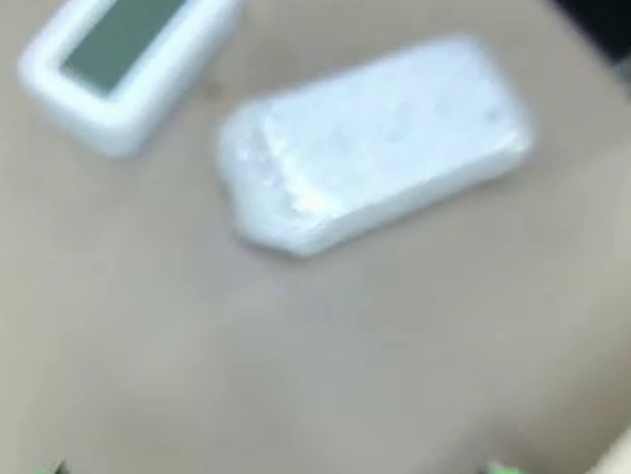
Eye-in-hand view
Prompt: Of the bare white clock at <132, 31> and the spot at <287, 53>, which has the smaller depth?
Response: The bare white clock at <132, 31>.

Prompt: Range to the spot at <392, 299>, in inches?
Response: About 16.3in.

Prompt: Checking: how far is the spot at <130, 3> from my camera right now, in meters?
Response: About 0.387m.

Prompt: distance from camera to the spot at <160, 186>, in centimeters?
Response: About 40.9cm.

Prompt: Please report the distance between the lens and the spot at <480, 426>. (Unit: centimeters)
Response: About 40.5cm.

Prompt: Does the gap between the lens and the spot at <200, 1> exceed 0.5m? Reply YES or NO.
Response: NO.

